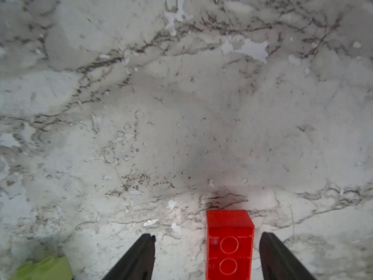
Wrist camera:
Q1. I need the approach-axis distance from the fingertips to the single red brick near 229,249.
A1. 1.3 cm

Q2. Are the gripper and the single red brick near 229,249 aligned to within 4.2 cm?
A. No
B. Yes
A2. B

